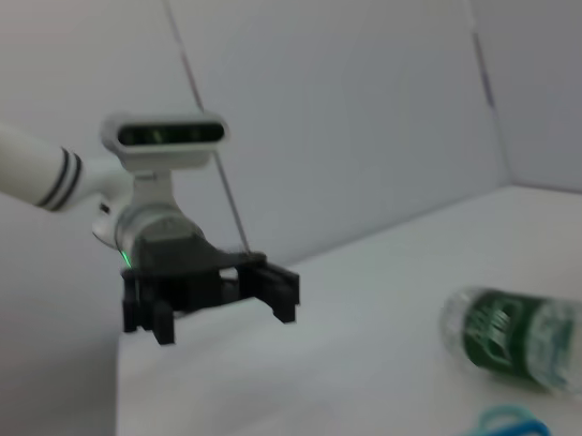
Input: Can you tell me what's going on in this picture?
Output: A robot arm with a dark gripper and a camera-like device mounted on it hovers over a table, with a blurry green and clear cylindrical container lying on its side at the right and something blue at the bottom edge.
Input: Distance from the bottle at <530, 339> to the spot at pixel <125, 50>? In cm, please. Just the number.
Output: 61.8
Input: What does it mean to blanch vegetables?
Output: Boiling them briefly, then cooling them in ice water.
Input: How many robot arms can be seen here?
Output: There is one robot arm in view.
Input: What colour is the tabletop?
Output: The tabletop is white.
